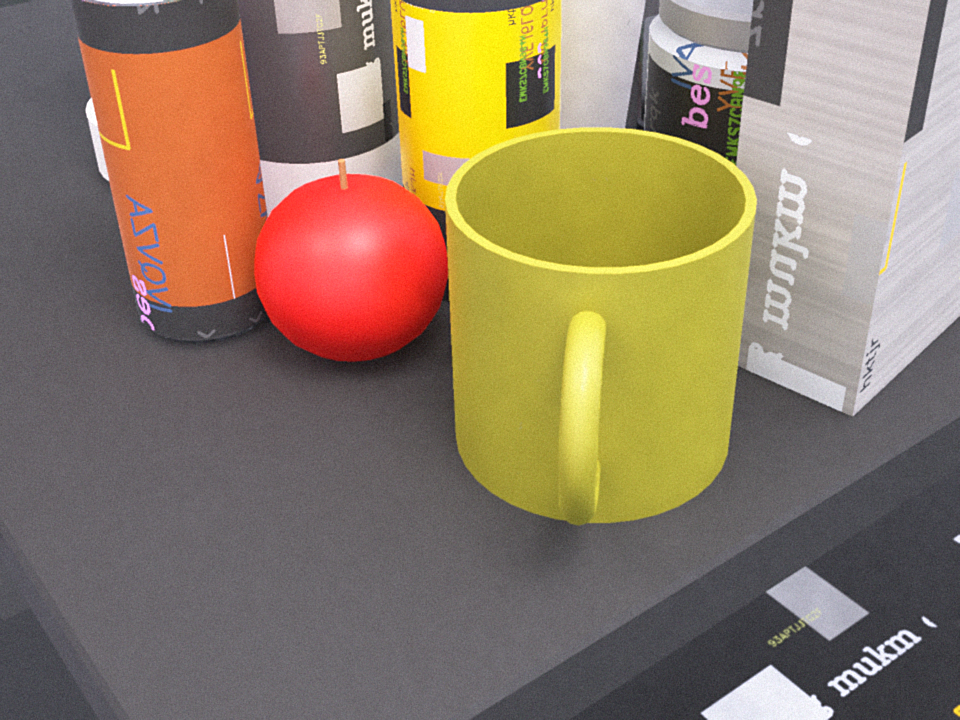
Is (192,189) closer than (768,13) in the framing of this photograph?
No

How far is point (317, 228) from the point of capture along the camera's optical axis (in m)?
0.414

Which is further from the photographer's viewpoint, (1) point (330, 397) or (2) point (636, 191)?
(1) point (330, 397)

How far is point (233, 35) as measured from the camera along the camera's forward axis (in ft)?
1.350

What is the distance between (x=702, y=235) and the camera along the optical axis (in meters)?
0.399

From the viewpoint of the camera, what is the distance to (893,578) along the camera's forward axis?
4.236ft

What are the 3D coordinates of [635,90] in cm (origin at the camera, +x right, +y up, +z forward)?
(8.0, 13.8, 64.3)

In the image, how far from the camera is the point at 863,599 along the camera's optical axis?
126.8 cm

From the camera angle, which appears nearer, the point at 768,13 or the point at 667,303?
the point at 667,303

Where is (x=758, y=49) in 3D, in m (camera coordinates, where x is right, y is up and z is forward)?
(0.084, 0.094, 0.379)

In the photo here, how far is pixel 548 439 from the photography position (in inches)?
14.36

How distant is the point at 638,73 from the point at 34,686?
2.881 feet

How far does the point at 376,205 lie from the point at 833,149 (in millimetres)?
148

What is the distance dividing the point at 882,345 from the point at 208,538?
0.225 metres

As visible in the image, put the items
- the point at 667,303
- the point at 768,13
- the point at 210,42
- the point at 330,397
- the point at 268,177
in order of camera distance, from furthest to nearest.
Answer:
the point at 268,177
the point at 330,397
the point at 210,42
the point at 768,13
the point at 667,303

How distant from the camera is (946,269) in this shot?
0.433m

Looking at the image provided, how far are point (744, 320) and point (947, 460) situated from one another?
85mm

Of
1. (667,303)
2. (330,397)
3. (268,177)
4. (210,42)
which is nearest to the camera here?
(667,303)

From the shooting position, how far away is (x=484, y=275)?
0.347 metres

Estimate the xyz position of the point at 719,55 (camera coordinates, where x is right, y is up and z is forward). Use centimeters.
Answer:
(9.1, 11.5, 47.5)

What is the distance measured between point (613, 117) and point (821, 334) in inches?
7.04

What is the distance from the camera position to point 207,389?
0.440 m

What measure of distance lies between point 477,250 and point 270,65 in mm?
169
